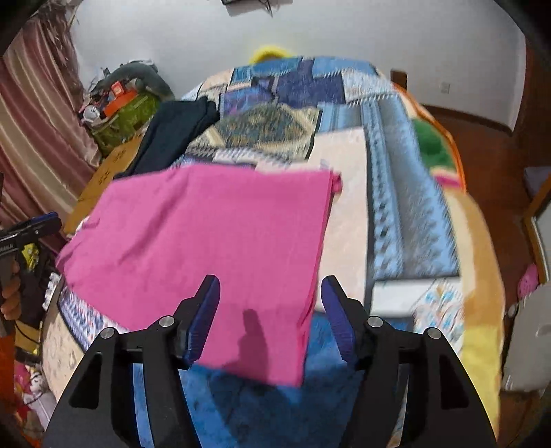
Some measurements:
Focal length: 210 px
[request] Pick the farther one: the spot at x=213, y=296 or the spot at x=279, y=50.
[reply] spot at x=279, y=50
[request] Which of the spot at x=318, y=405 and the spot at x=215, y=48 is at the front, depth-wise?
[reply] spot at x=318, y=405
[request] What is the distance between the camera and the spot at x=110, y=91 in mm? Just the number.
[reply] 1053
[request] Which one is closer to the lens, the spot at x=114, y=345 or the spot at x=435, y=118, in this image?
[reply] spot at x=114, y=345
